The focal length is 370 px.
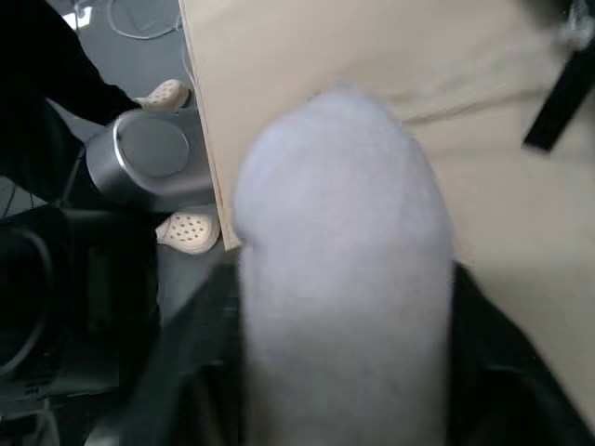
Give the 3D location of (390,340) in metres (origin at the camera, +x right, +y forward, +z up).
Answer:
(0.016, 0.060, -0.020)

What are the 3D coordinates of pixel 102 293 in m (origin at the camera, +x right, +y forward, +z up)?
(-0.132, 0.248, -0.048)

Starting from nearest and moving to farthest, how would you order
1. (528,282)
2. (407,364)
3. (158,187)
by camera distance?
1. (407,364)
2. (528,282)
3. (158,187)

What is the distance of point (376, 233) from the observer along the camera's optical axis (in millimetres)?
64

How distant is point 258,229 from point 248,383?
0.028 m

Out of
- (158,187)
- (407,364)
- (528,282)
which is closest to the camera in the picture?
(407,364)

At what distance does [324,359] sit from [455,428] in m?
0.026

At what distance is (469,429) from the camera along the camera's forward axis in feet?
0.197

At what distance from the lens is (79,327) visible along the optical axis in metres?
0.227

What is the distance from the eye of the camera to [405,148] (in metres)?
0.072

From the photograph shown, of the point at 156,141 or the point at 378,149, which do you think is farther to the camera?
the point at 156,141

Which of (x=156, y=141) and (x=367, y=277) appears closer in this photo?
(x=367, y=277)

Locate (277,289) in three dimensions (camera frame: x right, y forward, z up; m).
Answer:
(-0.003, 0.065, -0.012)

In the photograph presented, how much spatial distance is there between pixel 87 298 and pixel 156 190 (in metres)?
0.101

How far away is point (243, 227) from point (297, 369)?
2.9 cm

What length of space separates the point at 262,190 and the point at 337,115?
0.073 ft

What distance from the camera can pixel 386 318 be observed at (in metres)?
0.061

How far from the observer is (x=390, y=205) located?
6.5 centimetres

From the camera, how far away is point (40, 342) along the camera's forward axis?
0.210m

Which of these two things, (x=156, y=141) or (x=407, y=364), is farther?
(x=156, y=141)

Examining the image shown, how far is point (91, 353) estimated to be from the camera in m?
0.229

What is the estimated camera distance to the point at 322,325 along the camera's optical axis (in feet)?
0.199
